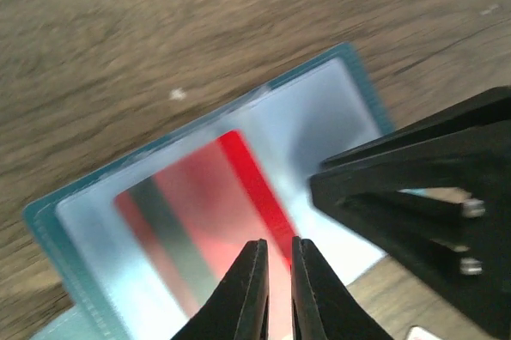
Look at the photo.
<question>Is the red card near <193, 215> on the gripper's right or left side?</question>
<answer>Left</answer>
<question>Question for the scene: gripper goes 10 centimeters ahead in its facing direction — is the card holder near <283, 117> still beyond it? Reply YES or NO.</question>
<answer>NO</answer>
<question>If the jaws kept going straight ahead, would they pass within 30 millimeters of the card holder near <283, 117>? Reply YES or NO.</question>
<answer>YES</answer>
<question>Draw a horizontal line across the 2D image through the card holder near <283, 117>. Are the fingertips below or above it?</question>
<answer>Below</answer>
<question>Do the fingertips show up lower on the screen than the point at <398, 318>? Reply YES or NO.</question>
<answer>NO</answer>
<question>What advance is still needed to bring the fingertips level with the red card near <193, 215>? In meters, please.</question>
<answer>Around 0.041 meters</answer>
